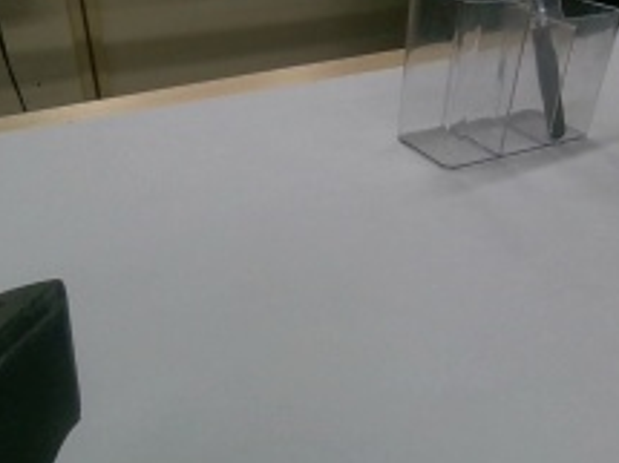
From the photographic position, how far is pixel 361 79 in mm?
537

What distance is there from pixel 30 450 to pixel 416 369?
0.184 meters

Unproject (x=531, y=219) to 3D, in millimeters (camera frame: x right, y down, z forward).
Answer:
(121, -6, 342)

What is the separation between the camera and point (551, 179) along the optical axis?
38.5 centimetres

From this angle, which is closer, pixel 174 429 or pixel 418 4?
pixel 174 429

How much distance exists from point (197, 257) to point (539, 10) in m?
0.237

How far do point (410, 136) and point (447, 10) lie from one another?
0.282 ft

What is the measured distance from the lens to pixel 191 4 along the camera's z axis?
1566 mm

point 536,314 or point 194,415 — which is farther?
point 536,314

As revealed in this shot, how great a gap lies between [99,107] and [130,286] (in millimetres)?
297

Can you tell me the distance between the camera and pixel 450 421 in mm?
220

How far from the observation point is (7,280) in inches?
11.19

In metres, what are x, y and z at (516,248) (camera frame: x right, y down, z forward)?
(0.105, 0.009, 0.318)

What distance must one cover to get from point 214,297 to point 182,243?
49 mm

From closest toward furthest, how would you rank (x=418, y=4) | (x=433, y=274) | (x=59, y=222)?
(x=433, y=274) < (x=59, y=222) < (x=418, y=4)

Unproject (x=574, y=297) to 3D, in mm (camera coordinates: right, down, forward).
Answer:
(121, 30, 284)

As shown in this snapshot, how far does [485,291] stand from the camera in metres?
0.286

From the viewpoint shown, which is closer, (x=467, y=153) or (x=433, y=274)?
(x=433, y=274)

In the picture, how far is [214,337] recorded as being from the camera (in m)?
0.255

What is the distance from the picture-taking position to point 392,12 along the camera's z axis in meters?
1.905

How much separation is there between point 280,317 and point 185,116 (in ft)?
0.775

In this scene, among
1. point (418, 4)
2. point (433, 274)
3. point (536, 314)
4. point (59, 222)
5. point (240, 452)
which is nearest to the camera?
point (240, 452)

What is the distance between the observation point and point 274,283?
0.944 ft
